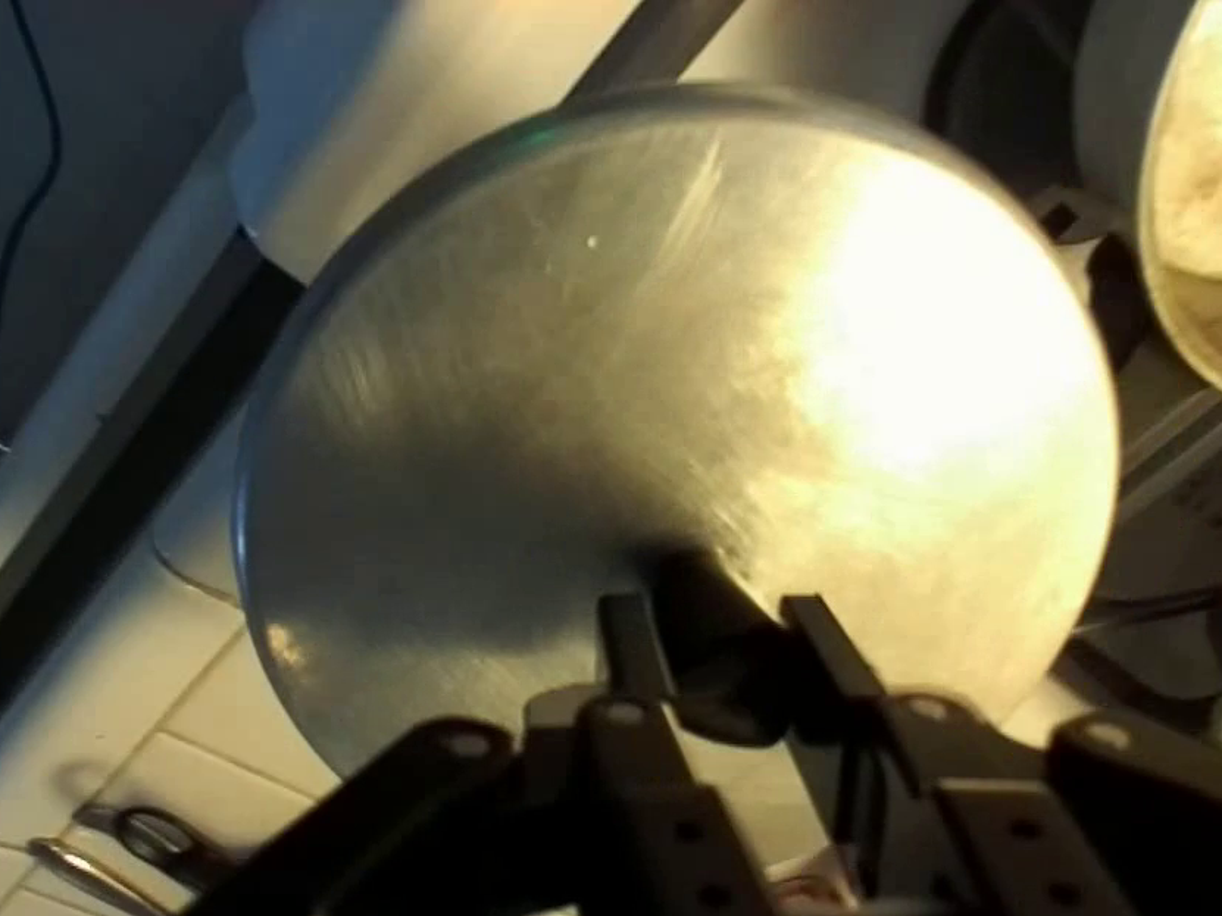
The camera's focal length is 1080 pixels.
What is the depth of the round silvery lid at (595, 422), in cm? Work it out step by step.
Actual size ≈ 14.1 cm
Endpoints: (241, 452), (1108, 380)
Size in pixels = √((1108 - 241)² + (452 - 380)²) = 870 px
Distance from the camera = focal length × actual size / size in pixels = 1080 × 14.1 / 870 = 17.5 cm
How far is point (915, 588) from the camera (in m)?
0.188
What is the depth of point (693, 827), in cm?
9.8
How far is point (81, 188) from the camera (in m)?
1.164
